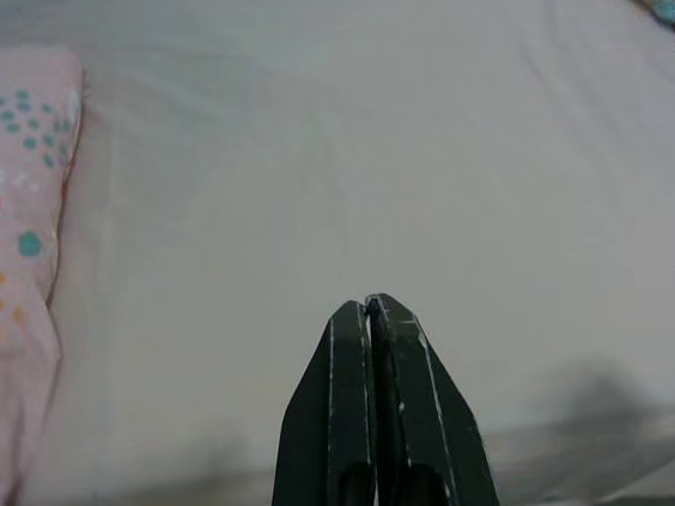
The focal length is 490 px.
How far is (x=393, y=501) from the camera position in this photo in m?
0.069

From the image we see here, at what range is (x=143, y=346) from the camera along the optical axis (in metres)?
0.442

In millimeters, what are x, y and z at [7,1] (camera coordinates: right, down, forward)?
(-595, -453, 888)

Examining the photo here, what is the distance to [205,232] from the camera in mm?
519

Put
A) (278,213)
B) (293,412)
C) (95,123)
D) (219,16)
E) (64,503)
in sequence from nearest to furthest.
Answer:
(293,412), (64,503), (278,213), (95,123), (219,16)

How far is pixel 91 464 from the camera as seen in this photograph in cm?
39.1

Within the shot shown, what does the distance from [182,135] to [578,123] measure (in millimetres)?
478

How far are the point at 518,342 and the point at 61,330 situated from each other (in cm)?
41.4

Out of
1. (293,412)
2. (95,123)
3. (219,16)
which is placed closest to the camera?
(293,412)

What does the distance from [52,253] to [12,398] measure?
0.515 ft

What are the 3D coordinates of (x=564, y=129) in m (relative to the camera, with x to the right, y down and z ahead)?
(0.260, -0.142, 0.573)

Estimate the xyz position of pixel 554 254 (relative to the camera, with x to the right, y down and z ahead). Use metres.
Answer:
(0.206, 0.001, 0.471)

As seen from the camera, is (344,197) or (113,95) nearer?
(344,197)

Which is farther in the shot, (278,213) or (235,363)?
(278,213)

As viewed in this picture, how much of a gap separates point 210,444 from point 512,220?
35.1 centimetres

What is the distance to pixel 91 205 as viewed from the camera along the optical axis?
1.810 ft

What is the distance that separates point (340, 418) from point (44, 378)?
439mm

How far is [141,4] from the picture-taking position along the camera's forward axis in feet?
2.787

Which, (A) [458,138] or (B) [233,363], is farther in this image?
(A) [458,138]

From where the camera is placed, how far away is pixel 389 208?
1.697ft

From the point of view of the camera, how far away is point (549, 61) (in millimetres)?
655

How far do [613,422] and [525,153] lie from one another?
0.965 feet

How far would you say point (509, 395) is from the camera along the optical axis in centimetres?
39.9
